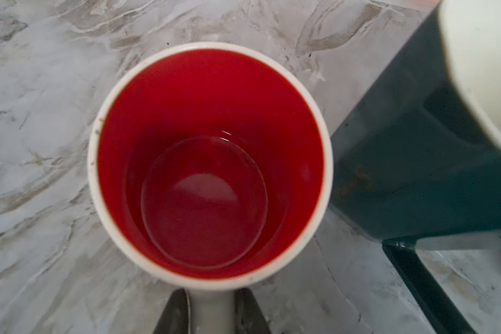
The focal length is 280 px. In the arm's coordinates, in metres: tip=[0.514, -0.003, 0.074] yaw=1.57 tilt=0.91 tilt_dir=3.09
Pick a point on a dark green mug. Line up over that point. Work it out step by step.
Dark green mug: pixel (473, 145)
Spot straight below the gripper: (212, 309)
Offset right in the image ≈ 0.065 m
Offset up in the image ≈ 0.037 m
Image right, in the arm's axes = (cos(yaw), sin(yaw)) = (cos(1.57), sin(1.57)) = (0.001, 1.000)
Image up, in the arm's axes = (-sin(yaw), cos(yaw)) = (-1.000, 0.001)
Move = offset right × image right + offset up × image up = 0.065 × (0.001, 1.000) + 0.037 × (-1.000, 0.001) = (-0.037, 0.065) m
New position = tip + move = (0.514, -0.003) + (-0.037, 0.065) = (0.477, 0.062) m
Distance to move = √((-0.037)² + 0.065²) = 0.075 m
Already lined up (within 0.02 m)? 0.075 ≥ 0.02, so no
